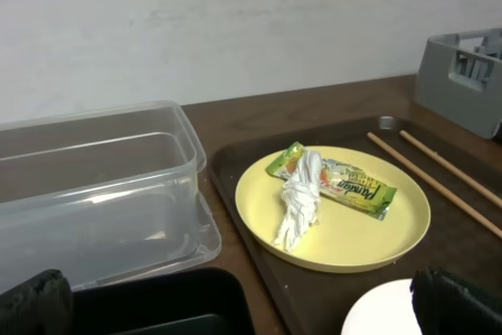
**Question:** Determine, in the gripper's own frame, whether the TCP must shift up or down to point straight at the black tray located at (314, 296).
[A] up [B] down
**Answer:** B

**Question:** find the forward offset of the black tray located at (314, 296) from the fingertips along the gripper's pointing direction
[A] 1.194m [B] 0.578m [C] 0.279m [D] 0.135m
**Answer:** D

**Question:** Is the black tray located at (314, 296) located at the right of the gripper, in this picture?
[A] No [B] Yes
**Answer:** B

